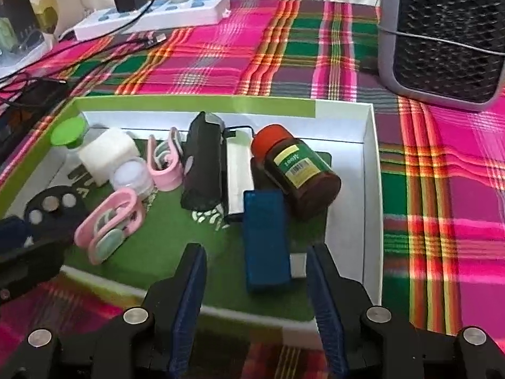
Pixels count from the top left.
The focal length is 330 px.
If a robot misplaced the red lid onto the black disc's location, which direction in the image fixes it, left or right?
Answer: Right.
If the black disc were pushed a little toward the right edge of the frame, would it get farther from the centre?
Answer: No.
